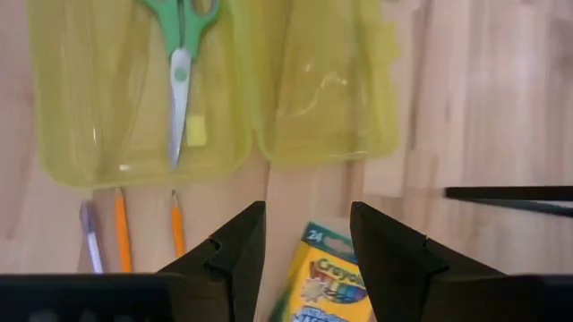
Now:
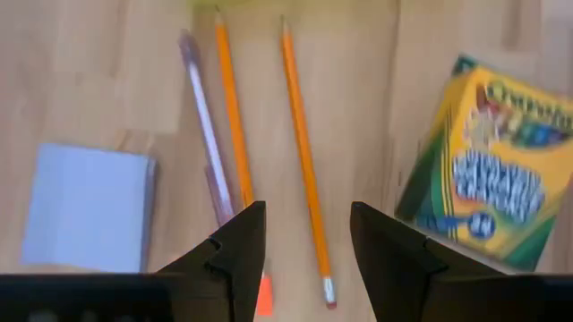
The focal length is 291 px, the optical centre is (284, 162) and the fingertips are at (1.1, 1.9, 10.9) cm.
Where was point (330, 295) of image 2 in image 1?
out of view
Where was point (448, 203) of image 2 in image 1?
out of view
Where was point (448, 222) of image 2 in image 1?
out of view
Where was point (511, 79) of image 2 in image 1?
[333, 255]
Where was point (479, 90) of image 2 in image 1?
[312, 265]
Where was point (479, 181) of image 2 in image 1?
out of view
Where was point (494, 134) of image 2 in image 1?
[321, 294]
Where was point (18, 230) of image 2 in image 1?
out of view
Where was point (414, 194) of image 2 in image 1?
out of view
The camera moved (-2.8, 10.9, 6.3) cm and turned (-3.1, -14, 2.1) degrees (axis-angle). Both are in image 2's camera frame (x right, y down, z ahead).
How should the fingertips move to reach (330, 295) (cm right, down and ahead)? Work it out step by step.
In image 1: out of view, so can't triangulate
Depth by eye ≈ 17.8 cm
Right of the camera = (x - centre x) * depth / focal length = (330 - 284) * 17.8 / 291 = 2.8 cm
Down from the camera = (y - centre y) * depth / focal length = (295 - 162) * 17.8 / 291 = 8.1 cm
Offset = (right, down, depth) - fingertips = (2.8, 8.1, 17.8) - (1.1, 1.9, 10.9) = (1.7, 6.2, 6.9) cm
Between the fingers? no
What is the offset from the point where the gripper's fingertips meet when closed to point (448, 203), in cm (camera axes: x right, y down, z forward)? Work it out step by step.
In image 1: out of view, so can't triangulate
Depth by eye ≈ 16.0 cm
Right of the camera = (x - centre x) * depth / focal length = (448 - 284) * 16.0 / 291 = 9.0 cm
Down from the camera = (y - centre y) * depth / focal length = (203 - 162) * 16.0 / 291 = 2.3 cm
Offset = (right, down, depth) - fingertips = (9.0, 2.3, 16.0) - (1.1, 1.9, 10.9) = (7.9, 0.4, 5.1) cm
Between the fingers? no
